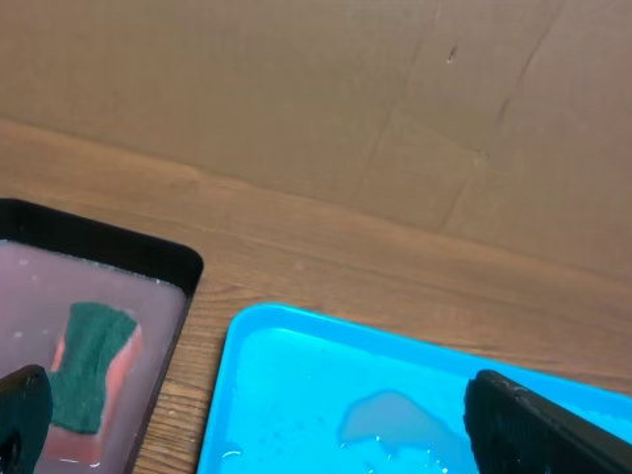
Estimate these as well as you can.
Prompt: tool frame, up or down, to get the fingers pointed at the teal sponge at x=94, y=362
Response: down

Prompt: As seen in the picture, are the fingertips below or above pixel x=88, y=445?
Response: Above.

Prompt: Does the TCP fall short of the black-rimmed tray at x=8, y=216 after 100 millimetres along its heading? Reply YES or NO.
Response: YES.

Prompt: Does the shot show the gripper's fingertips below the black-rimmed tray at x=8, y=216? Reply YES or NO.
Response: YES.

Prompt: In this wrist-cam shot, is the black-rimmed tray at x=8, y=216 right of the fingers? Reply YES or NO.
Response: NO.

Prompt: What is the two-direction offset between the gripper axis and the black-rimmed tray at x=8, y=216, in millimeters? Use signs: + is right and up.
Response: -205, -65

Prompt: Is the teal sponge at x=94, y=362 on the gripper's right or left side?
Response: left

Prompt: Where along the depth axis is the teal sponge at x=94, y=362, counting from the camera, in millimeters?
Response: 249

